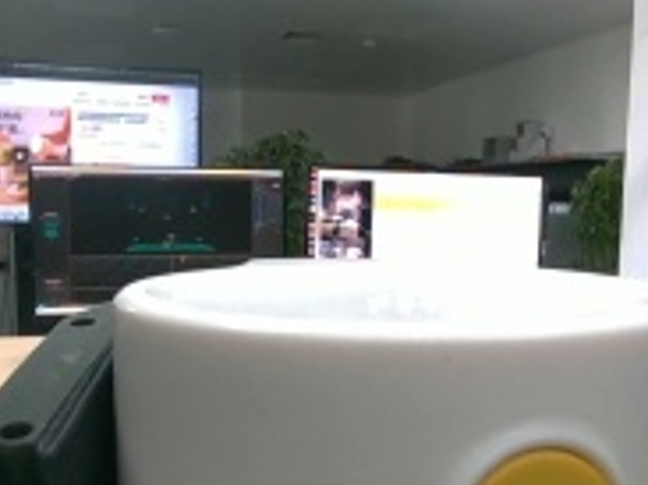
(1) please estimate depth for point column 125, row 76
(in feet)
Solution: 16.4 feet
(2) Let me know the depth of point column 115, row 83. (in feet)
Solution: 16.3 feet
(3) How far off is point column 320, row 122 from whoever took this picture? (in feet)
Solution: 22.3 feet
(4) Determine whether point column 171, row 256 is positioned at a distance of less than 12 feet from the camera. Write 1 for yes and 0 for no.
Solution: 1
(5) Work out how far point column 324, row 100 is from the camera's viewpoint. (in feet)
Solution: 22.4 feet
